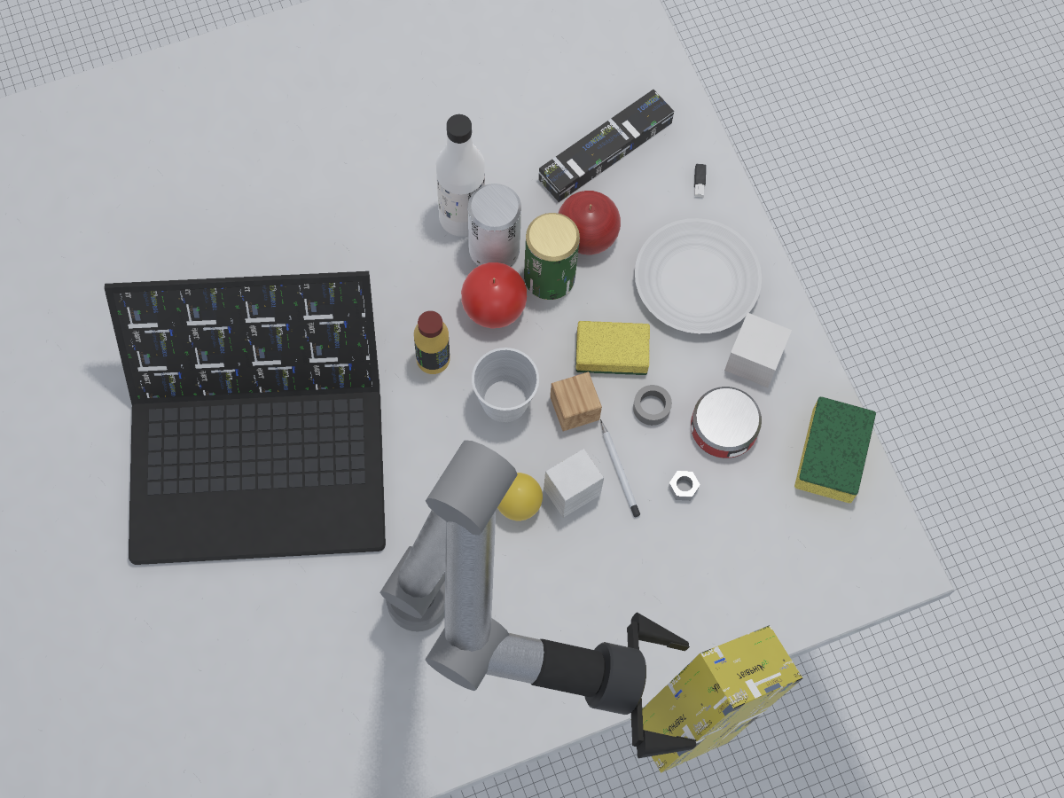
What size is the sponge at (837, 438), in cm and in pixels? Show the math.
True span ≈ 11.9 cm
Endpoints: (824, 496), (846, 404)
Span in pixels = √((846 - 824)² + (496 - 404)²) = 95 px
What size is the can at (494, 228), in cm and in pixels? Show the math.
True span ≈ 10.4 cm
Endpoints: (494, 183), (494, 262)
Span in pixels = 262 - 183 = 79 px
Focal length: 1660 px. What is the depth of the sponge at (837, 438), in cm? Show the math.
Depth = focal length × true span / span in pixels = 1660 × 11.9 / 95 = 207.9 cm
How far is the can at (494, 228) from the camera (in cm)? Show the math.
Depth = focal length × true span / span in pixels = 1660 × 10.4 / 79 = 218.5 cm
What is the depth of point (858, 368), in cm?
290.0
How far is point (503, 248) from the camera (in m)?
2.084
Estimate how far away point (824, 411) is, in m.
2.045
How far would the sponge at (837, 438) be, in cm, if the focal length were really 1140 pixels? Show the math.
Depth = focal length × true span / span in pixels = 1140 × 11.9 / 95 = 142.8 cm
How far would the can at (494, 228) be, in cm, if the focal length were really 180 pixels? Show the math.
Depth = focal length × true span / span in pixels = 180 × 10.4 / 79 = 23.7 cm
